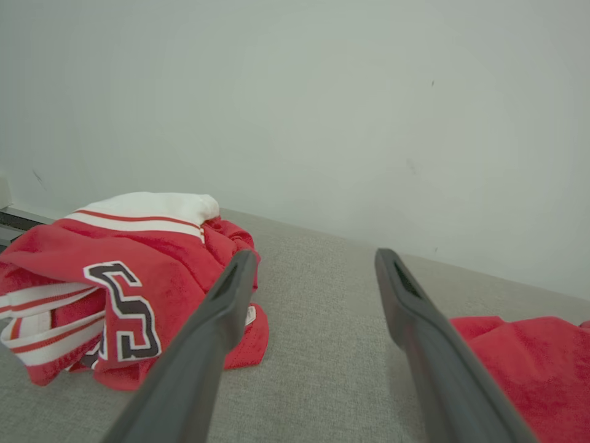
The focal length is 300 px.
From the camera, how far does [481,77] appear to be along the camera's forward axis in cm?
52.2

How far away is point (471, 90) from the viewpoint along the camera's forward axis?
0.532 metres

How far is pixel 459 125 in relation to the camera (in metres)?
0.559

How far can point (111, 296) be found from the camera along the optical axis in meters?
0.152

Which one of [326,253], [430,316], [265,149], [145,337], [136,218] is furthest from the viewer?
[265,149]

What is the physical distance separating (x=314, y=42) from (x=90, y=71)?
44.5 cm

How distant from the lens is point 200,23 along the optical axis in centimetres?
53.8

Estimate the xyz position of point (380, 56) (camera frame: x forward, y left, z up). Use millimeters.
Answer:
(528, -151, 295)

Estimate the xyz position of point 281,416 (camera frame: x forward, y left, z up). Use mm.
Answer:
(186, 9, -118)

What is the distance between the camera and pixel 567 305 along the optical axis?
383 millimetres

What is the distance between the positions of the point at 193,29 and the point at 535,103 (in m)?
0.638

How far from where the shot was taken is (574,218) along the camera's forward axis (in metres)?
0.606

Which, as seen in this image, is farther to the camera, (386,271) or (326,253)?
(326,253)

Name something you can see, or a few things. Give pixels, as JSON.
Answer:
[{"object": "red garment", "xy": [578, 362]}, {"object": "jersey", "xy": [98, 289]}]

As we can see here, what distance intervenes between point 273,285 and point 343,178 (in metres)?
0.390

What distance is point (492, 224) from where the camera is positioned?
2.087 feet

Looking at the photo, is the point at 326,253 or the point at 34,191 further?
the point at 34,191

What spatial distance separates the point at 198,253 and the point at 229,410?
0.097 meters
